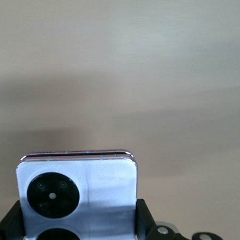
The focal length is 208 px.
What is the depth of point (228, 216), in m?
0.298
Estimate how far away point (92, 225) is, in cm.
13.9
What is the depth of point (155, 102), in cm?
24.4
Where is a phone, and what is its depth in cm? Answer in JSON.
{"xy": [78, 201], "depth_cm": 13.4}
